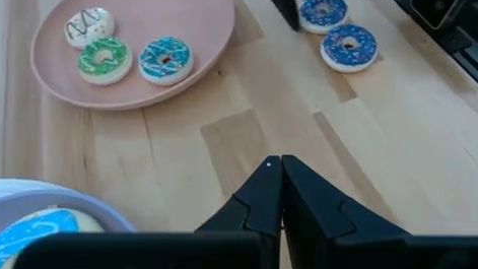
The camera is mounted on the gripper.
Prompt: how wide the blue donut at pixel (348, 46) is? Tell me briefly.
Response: Measured across, the blue donut at pixel (348, 46) comes to 1.8 inches.

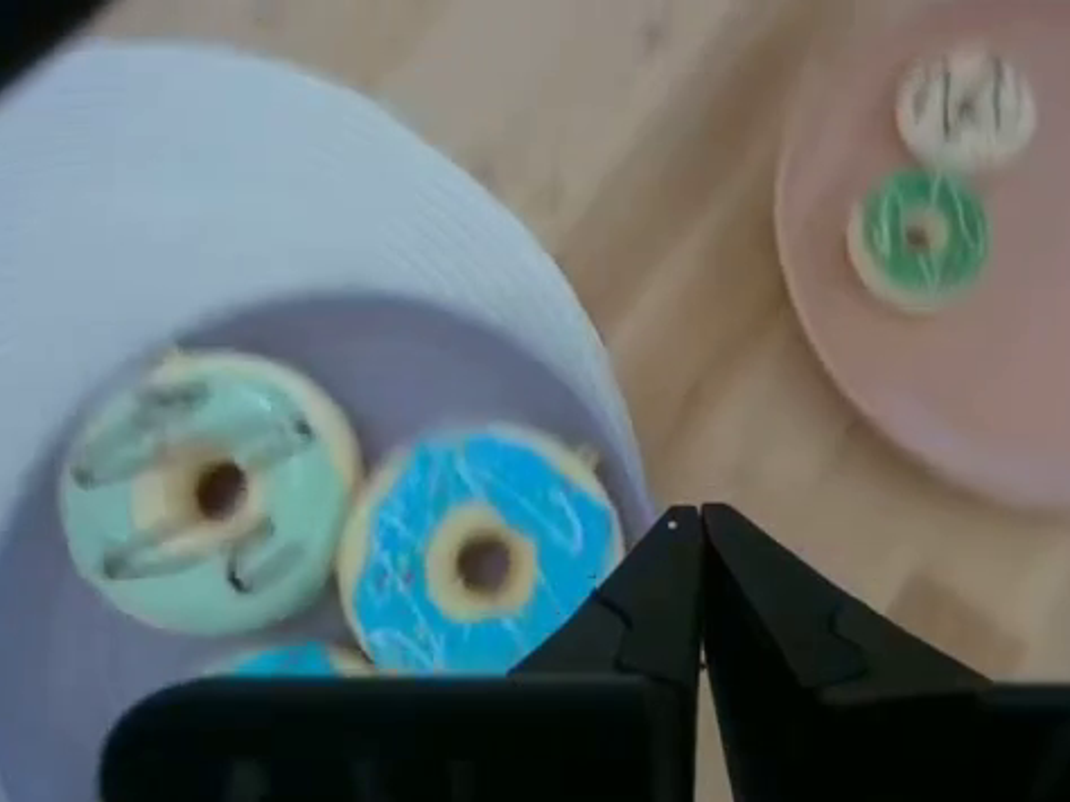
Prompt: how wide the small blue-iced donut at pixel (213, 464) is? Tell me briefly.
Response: Measured across, the small blue-iced donut at pixel (213, 464) comes to 3.1 inches.

